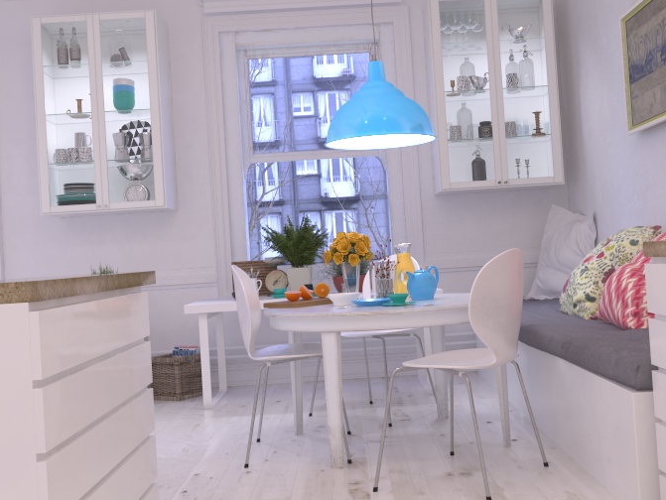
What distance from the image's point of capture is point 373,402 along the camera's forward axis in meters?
5.08

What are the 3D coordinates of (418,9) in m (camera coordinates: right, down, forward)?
(0.60, -1.70, 6.16)

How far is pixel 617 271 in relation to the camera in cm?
367

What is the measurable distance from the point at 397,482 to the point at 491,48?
11.2 feet

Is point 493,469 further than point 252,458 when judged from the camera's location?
No

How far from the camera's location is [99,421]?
2.36 m

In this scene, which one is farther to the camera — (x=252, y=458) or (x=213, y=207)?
(x=213, y=207)

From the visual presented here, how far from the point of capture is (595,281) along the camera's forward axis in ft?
13.6

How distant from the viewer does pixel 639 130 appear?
441cm

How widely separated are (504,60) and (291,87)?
5.06 feet

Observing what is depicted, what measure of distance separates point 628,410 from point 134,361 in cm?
153

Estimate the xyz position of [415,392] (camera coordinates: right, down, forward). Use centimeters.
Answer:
(50, 86, 533)

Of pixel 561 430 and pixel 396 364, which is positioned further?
pixel 396 364

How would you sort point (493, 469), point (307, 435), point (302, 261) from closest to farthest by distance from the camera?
point (493, 469) → point (307, 435) → point (302, 261)

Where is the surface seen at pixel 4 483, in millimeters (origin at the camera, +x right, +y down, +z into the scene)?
(-697, 496, 1898)

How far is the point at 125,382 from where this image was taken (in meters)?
2.59

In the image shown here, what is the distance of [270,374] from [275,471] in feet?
8.44

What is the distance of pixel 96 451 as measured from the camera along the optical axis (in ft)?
7.43

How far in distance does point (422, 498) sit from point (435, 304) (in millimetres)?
890

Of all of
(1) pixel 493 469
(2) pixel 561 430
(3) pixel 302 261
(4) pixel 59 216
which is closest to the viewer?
(1) pixel 493 469

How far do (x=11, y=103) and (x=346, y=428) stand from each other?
3.58 m

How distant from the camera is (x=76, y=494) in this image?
6.85ft

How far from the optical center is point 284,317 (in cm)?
369
